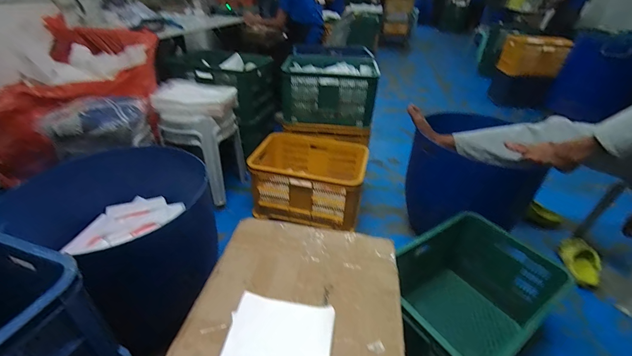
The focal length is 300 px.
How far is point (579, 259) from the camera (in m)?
1.188
